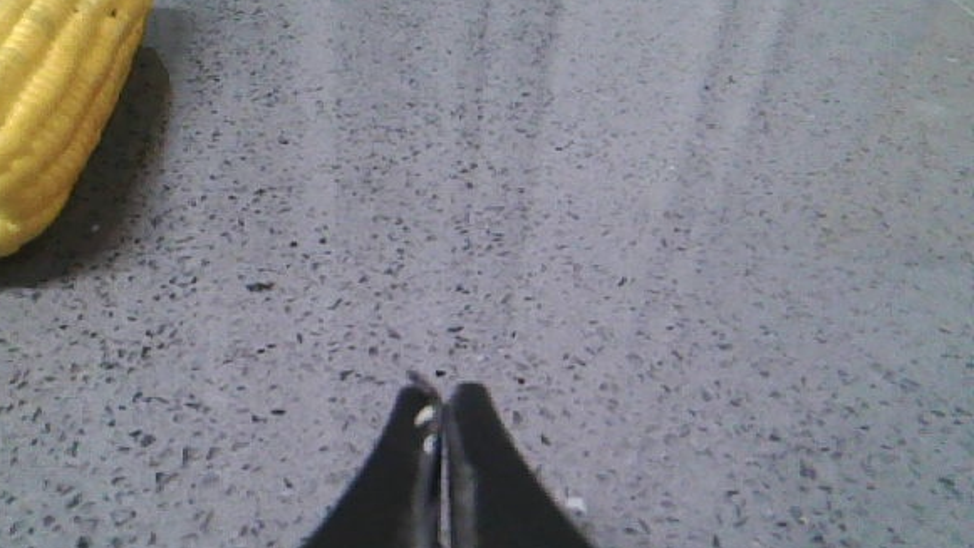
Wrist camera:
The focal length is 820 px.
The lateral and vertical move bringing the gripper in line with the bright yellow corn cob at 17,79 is 9.5 cm left and 3.5 cm up.
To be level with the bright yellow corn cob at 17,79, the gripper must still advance 8.8 cm.
